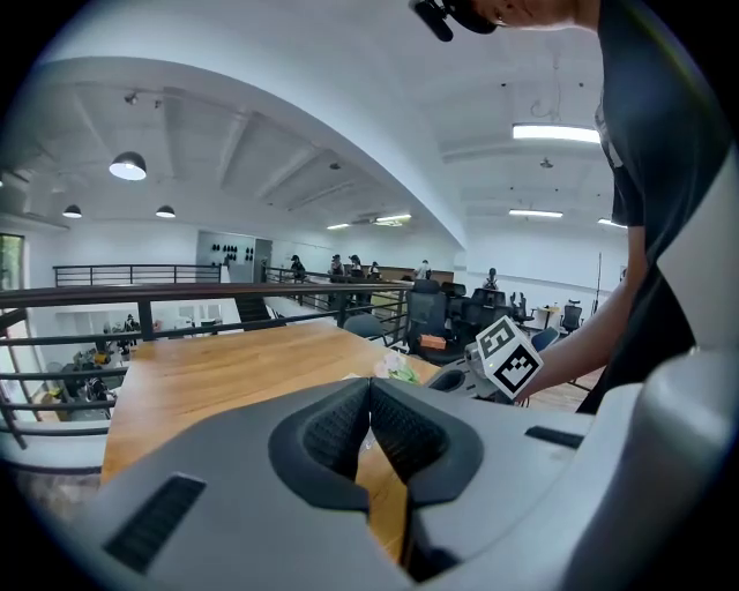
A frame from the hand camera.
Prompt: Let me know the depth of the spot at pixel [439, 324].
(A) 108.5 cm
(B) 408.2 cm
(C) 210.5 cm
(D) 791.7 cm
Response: C

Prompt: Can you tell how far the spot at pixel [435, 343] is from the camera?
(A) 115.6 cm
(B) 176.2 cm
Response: B

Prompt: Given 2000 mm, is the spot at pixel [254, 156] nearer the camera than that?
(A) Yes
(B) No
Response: B

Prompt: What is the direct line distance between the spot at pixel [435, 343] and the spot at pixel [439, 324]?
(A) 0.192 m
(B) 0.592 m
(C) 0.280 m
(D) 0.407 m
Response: D

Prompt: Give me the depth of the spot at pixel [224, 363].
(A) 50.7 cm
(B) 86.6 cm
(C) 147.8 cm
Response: A

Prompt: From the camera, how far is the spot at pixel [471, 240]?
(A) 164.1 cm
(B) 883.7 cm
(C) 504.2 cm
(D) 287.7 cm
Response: C

